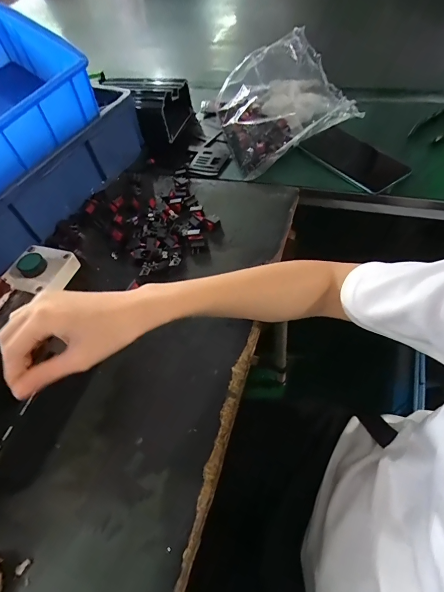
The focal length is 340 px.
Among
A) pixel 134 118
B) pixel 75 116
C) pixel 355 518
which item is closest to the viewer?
pixel 355 518

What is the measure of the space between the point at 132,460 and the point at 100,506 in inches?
1.67

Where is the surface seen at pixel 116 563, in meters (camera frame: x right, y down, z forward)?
(-0.084, 0.212, 0.269)

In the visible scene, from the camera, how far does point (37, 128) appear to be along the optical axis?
1.380 feet

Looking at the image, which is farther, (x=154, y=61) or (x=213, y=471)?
(x=154, y=61)

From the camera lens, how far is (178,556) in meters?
0.266

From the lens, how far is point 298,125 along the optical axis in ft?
1.674

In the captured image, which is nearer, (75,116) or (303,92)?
(75,116)

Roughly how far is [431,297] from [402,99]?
1.573ft

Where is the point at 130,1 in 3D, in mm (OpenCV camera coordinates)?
(-325, -1050, 1208)

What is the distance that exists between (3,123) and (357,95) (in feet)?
1.761

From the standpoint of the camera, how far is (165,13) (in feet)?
3.754

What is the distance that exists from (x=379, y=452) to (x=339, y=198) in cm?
33.6

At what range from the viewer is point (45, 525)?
0.952 ft

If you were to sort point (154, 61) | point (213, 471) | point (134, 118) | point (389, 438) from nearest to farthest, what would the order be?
point (213, 471) → point (389, 438) → point (134, 118) → point (154, 61)

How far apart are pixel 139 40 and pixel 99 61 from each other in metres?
0.267

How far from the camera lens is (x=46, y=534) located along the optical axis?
287mm

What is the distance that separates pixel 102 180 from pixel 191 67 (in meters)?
0.930

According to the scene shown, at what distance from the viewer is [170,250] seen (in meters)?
0.440

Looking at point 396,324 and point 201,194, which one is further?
point 201,194

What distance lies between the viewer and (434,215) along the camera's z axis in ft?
1.595

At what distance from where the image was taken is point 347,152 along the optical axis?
530 millimetres

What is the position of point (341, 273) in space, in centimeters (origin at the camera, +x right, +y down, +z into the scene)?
(13.0, -2.4, 36.9)
